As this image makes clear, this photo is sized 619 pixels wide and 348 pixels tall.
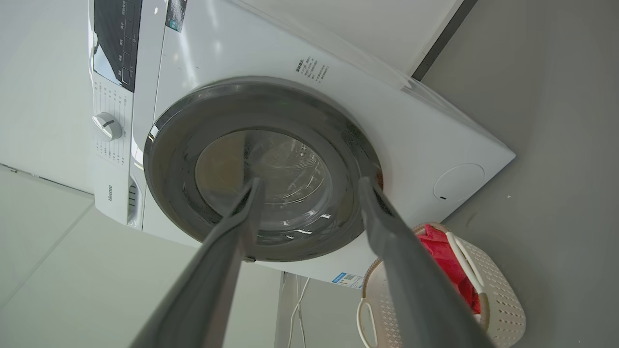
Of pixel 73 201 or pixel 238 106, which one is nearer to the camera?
pixel 238 106

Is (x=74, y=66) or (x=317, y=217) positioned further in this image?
(x=74, y=66)

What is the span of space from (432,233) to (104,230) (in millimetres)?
1469

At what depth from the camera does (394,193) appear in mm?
547

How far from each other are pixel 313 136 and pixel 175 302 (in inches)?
14.91

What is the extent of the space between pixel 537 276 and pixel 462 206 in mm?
218

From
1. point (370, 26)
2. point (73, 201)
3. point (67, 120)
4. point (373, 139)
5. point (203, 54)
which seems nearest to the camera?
point (203, 54)

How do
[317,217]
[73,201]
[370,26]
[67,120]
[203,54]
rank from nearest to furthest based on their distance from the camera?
[203,54], [317,217], [370,26], [67,120], [73,201]

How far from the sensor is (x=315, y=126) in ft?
1.33

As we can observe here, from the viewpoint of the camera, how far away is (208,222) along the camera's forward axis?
584 mm

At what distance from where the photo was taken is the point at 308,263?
0.72 m

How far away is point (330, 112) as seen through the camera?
380 mm

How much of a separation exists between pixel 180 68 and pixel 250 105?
134 millimetres

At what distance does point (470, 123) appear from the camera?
1.764 ft

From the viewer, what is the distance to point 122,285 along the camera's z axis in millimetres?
1057

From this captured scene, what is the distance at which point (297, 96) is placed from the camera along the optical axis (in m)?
0.37

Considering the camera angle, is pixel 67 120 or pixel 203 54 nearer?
pixel 203 54

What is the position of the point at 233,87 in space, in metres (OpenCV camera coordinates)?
(-0.110, -0.126, 0.360)

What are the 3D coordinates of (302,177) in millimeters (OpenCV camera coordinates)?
(-12, 14, 578)

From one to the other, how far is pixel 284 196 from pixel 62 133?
123.0cm

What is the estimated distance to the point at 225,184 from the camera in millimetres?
565

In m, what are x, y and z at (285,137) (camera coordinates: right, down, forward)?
(-0.045, -0.072, 0.512)

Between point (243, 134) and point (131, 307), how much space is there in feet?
3.54
